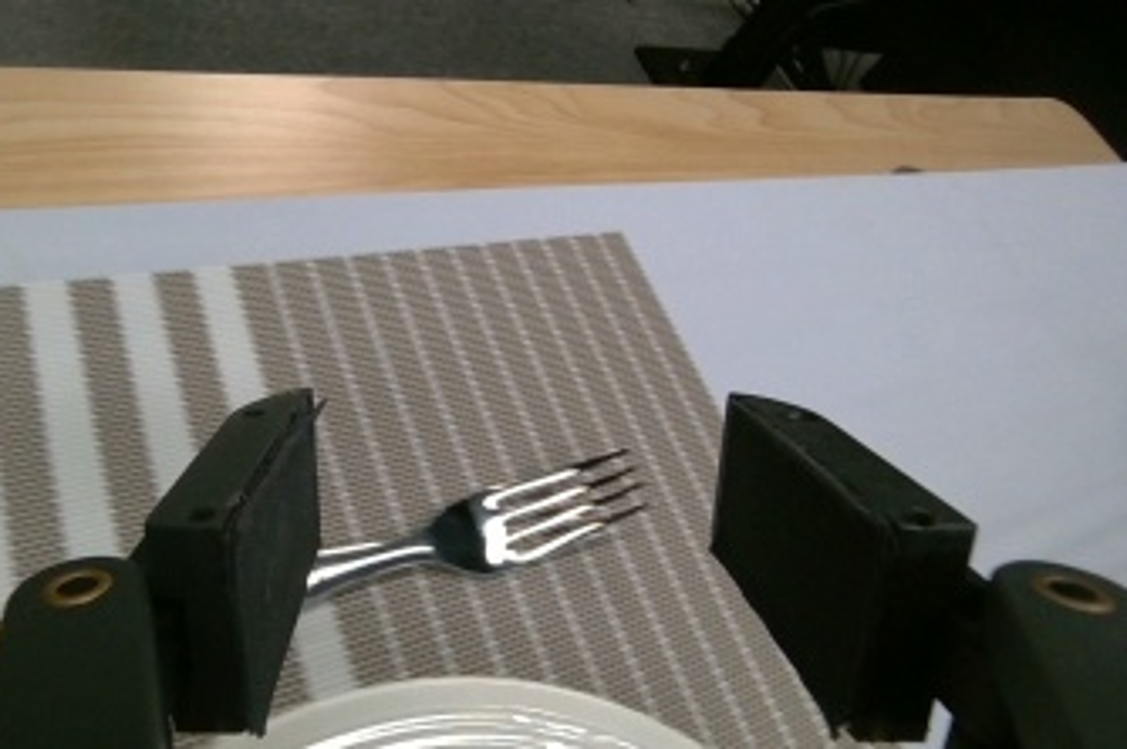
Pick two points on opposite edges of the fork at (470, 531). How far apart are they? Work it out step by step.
Real size ≈ 2.1 cm
Opposite edges: (461, 499), (482, 570)
Apparent size = √((482 − 461)² + (570 − 499)²) = 74 px
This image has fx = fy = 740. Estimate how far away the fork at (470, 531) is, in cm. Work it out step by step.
Distance = focal length × real size ÷ apparent size = 740 × 2.1 ÷ 74 = 21.0 cm
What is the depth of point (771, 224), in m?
0.32
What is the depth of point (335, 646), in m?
0.18
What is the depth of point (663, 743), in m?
0.18
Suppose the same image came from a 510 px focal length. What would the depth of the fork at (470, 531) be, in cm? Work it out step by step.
Distance = focal length × real size ÷ apparent size = 510 × 2.1 ÷ 74 = 14.5 cm
